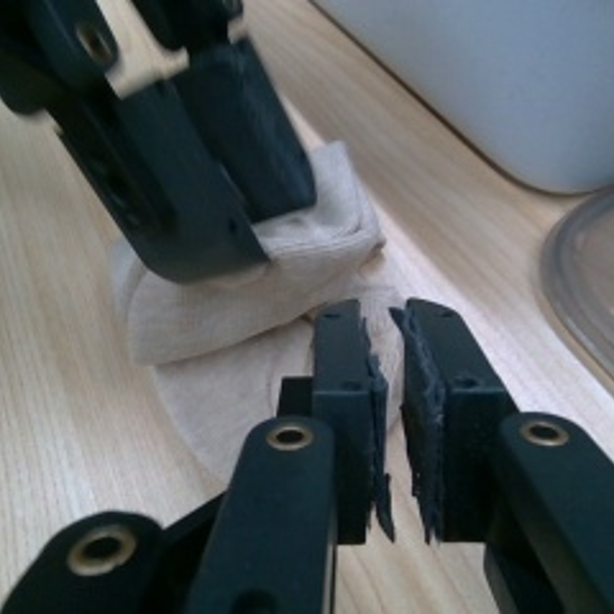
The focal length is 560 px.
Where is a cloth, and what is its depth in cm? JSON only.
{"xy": [218, 331], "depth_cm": 15.5}
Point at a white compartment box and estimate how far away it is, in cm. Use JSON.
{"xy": [579, 85], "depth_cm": 16.0}
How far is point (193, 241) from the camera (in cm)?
10.8
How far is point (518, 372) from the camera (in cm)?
16.7
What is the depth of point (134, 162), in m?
0.098
